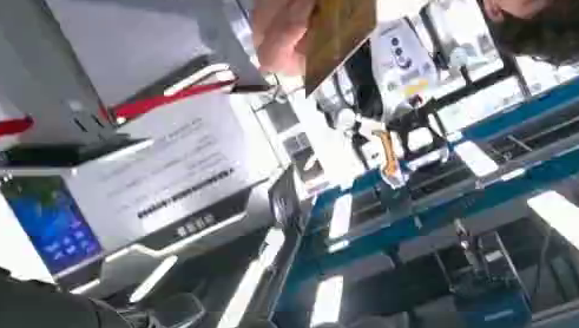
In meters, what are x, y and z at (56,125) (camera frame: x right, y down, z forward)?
(-0.670, -0.110, 1.433)

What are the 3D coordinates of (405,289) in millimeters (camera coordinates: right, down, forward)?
(858, 941, 3804)

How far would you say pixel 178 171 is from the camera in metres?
7.851

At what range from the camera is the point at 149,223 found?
8002mm

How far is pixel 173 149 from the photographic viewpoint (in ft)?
25.703

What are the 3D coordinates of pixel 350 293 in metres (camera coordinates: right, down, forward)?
(0.486, 1.036, 4.053)

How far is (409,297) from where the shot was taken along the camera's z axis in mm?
3701

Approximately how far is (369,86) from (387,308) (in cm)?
211.7

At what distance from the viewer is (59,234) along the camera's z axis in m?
7.699

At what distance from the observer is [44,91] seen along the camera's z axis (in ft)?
4.648

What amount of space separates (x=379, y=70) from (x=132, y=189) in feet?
21.784

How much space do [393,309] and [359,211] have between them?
1851 mm

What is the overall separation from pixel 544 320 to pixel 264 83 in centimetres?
242.0

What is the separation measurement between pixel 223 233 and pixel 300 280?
2.525 meters

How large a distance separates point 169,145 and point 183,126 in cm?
37.6

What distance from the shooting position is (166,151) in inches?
309.40

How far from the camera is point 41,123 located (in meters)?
1.443

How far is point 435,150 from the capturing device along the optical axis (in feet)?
7.258
